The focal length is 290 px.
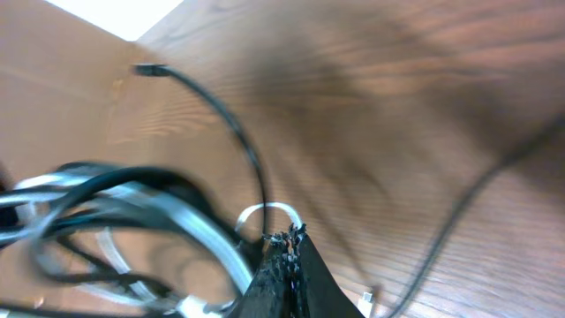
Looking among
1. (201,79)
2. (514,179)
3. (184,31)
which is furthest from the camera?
(184,31)

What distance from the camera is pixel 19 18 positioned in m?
0.707

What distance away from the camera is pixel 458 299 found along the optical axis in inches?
7.01

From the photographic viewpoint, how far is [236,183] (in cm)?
36.2

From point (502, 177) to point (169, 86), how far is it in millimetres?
573

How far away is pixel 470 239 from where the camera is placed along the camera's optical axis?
0.594 ft

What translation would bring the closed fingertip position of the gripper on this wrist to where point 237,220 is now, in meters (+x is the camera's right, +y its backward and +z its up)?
(-0.051, -0.248, -0.040)

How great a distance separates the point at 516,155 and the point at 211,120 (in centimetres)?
36.9

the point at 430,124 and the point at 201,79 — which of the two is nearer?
the point at 430,124

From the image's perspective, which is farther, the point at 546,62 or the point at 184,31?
the point at 184,31

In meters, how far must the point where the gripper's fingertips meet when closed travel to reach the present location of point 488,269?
0.152

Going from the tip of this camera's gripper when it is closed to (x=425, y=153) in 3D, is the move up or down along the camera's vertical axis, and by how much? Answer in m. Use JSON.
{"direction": "up", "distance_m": 0.038}

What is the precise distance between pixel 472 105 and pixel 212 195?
0.311 m

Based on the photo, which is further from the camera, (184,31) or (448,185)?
(184,31)

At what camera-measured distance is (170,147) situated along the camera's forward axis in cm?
51.7

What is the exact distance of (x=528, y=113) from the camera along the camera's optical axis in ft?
0.577

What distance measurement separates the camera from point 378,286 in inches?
8.40

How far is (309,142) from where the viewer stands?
0.965 ft

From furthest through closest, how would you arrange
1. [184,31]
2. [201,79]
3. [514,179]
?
[184,31] → [201,79] → [514,179]

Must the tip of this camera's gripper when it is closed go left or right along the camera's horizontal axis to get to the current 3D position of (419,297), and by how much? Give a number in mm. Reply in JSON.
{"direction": "right", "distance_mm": 95}

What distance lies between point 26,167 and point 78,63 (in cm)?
31.0

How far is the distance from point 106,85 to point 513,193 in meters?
0.978

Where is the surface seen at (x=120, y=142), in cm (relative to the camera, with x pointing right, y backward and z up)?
(-40.5, -72.4, 3.8)

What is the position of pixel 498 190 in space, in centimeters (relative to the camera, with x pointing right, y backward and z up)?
(13.7, -17.7, -2.0)

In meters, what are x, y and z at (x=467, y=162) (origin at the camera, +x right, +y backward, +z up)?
(0.127, -0.193, -0.003)

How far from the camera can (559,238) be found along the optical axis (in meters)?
0.154

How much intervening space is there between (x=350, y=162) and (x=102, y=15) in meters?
0.866
